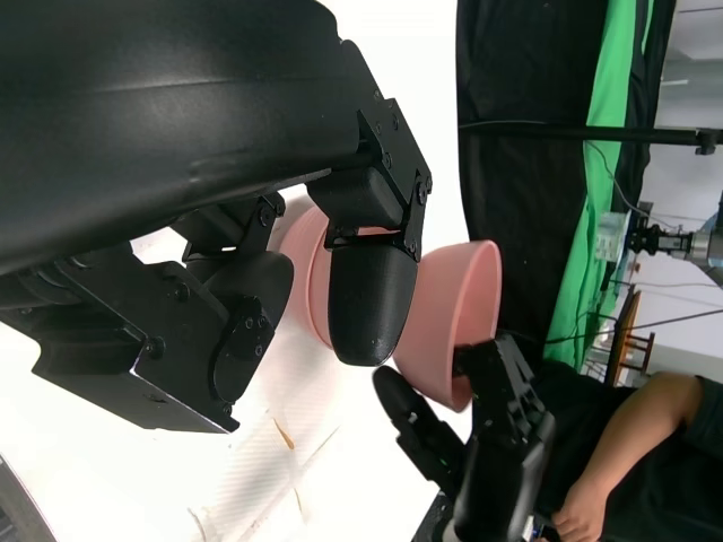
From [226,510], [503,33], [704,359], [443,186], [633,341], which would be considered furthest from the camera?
[704,359]

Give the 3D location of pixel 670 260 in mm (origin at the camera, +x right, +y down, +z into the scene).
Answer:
(1203, -43, 1763)

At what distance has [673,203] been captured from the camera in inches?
70.36

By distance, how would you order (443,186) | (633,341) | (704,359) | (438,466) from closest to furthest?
1. (438,466)
2. (443,186)
3. (633,341)
4. (704,359)

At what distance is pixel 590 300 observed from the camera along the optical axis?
1130 millimetres

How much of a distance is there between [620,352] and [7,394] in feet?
4.20

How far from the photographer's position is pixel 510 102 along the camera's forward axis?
0.83 m

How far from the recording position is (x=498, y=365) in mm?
248

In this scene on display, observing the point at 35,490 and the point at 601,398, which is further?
the point at 601,398

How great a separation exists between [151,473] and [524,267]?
867mm

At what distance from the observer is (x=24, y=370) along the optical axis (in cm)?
21.3

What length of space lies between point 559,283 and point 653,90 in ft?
2.20

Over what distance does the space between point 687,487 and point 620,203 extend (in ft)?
2.03

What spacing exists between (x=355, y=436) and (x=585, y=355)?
3.185 feet

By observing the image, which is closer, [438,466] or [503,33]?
[438,466]

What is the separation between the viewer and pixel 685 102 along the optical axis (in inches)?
56.66

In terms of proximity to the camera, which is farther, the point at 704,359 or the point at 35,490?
the point at 704,359

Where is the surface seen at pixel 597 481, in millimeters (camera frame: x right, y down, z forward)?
(433, 398, 838)

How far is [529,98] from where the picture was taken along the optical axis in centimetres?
81.5

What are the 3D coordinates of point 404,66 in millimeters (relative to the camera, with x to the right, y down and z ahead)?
(37, -202, 438)

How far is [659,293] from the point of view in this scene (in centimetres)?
183.6

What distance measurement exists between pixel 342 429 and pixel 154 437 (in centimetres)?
23.0

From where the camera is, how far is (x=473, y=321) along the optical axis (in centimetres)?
33.9
